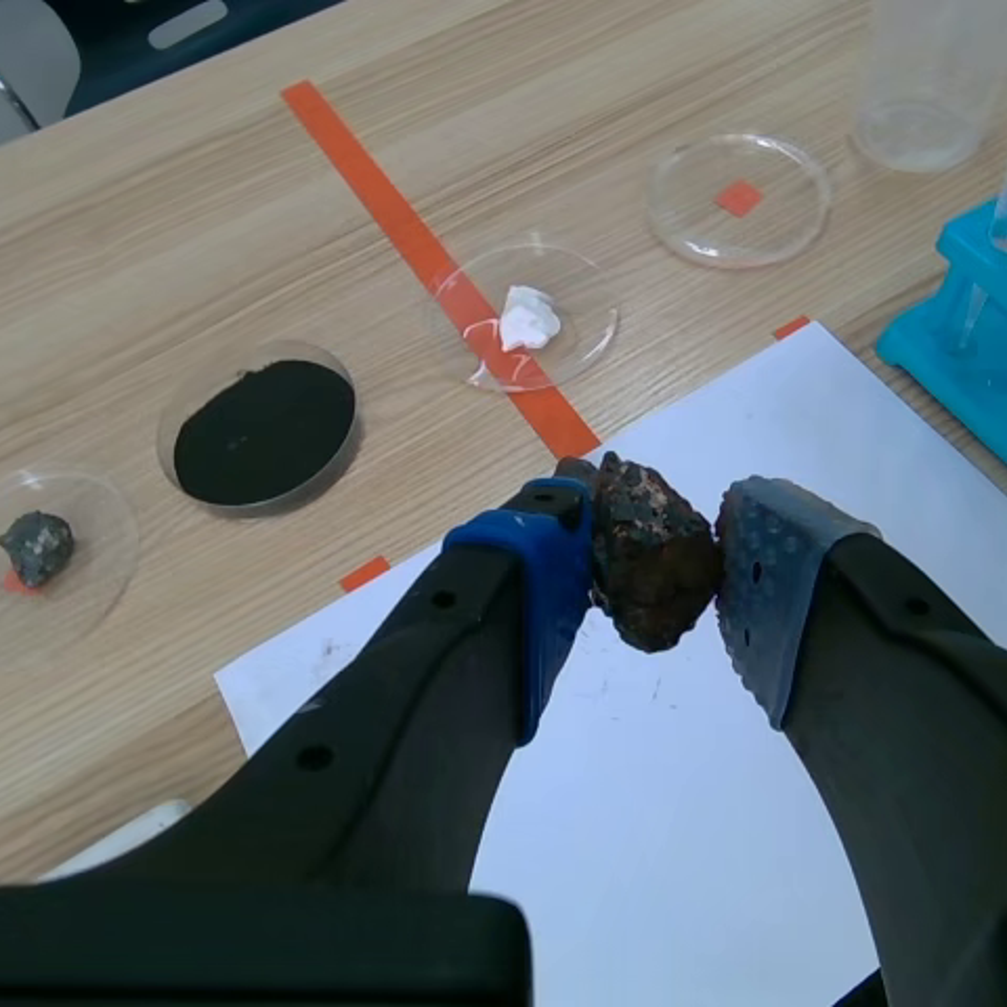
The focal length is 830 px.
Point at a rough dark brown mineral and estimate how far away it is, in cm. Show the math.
Location: (40, 544)
Edges: (16, 519), (59, 571)
Size in pixels = √((59 − 16)² + (571 − 519)²) = 67 px
Real size ≈ 2.9 cm
Depth = focal length × real size / size in pixels = 830 × 2.9 / 67 = 35.9 cm
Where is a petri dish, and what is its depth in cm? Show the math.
Location: (739, 200)
Edges: (649, 201), (829, 201)
Size in pixels = 829 − 649 = 180 px
Real size ≈ 9.0 cm
Depth = focal length × real size / size in pixels = 830 × 9.0 / 180 = 41.5 cm
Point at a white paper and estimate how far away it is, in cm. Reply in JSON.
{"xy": [661, 838], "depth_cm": 27.3}
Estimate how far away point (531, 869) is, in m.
0.271
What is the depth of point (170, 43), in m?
1.024
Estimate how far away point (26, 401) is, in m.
0.385
